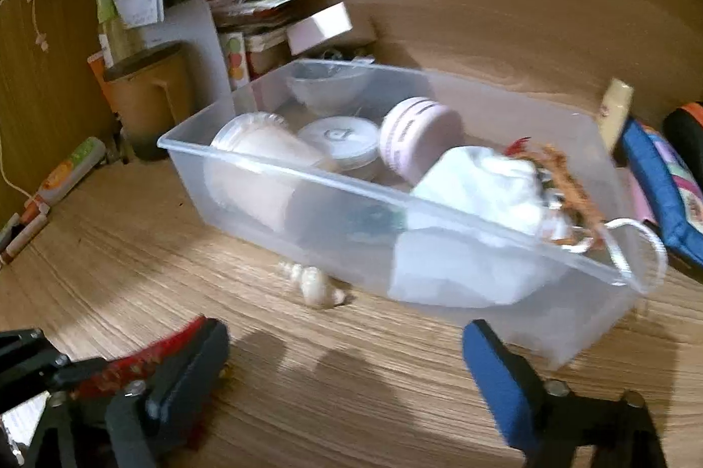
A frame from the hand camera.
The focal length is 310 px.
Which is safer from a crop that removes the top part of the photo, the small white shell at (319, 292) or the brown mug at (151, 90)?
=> the small white shell
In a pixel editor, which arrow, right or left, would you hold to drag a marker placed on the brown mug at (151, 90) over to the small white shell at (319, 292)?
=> right
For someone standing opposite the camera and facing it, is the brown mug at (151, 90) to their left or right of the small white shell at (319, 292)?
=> right
